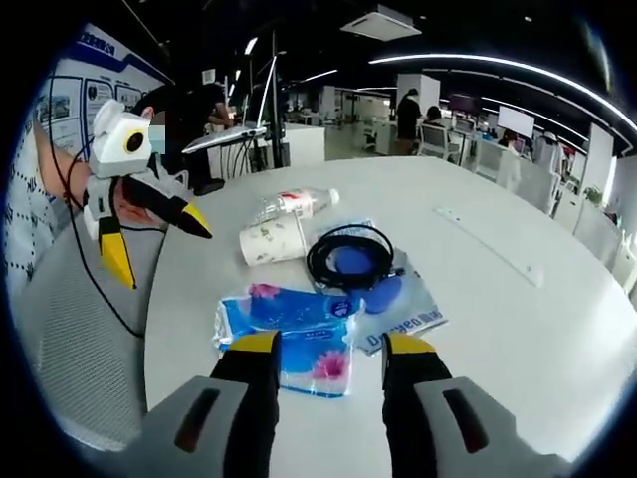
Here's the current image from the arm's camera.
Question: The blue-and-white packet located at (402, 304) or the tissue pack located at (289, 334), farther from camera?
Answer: The blue-and-white packet

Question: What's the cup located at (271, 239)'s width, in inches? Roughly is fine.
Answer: 2 in

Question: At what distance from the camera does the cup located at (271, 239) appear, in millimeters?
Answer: 257 mm

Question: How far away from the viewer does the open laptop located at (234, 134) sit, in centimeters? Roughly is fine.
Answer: 51 cm

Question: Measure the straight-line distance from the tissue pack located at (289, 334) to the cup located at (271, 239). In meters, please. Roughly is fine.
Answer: 0.13 m

